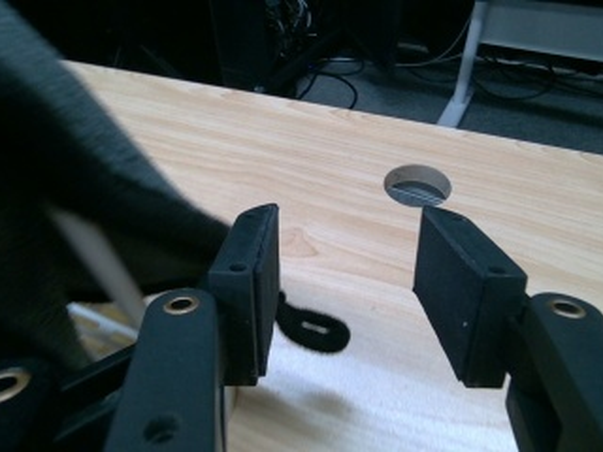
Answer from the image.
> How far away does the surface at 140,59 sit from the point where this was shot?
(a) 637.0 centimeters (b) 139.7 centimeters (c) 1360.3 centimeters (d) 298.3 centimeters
b
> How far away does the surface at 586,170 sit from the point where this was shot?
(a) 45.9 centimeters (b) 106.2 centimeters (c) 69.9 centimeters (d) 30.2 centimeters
d
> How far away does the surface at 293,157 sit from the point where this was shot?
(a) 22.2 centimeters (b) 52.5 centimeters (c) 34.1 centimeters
c
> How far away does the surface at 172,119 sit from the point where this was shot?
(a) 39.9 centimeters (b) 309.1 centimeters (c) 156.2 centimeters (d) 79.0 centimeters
a
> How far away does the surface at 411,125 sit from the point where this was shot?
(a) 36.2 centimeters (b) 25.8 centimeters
a
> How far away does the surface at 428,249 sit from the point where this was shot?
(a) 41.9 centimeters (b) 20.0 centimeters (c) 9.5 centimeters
c
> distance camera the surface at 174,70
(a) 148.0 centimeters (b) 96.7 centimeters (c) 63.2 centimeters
a
